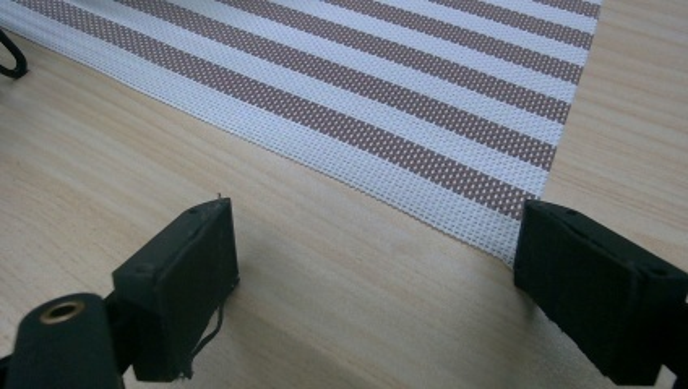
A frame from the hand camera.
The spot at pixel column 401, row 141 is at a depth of 5 in.
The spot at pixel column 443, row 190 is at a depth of 4 in.
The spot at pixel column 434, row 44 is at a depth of 6 in.
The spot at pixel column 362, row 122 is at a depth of 5 in.
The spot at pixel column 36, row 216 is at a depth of 4 in.
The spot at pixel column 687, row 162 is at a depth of 5 in.
